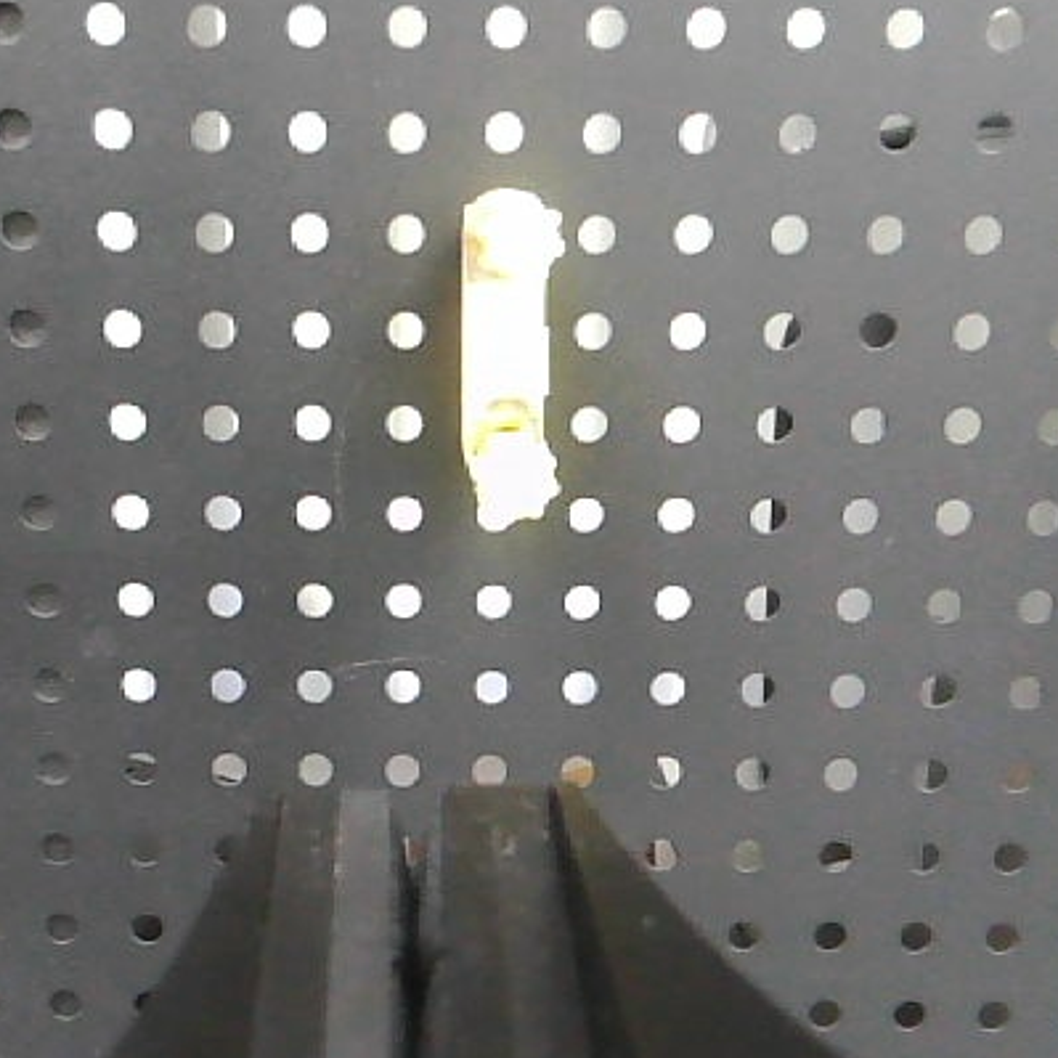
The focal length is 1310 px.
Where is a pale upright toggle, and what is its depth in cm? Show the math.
Pixel: (507, 367)
Edge pixels: (507, 526), (514, 189)
Apparent size = sqrt((514 - 507)^2 + (526 - 189)^2) = 337 px
True size: about 5.4 cm
Depth = focal length * true size / apparent size = 1310 * 5.4 / 337 = 21.0 cm
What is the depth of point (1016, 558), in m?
0.233
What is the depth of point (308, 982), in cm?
8.5
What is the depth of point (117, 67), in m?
0.216
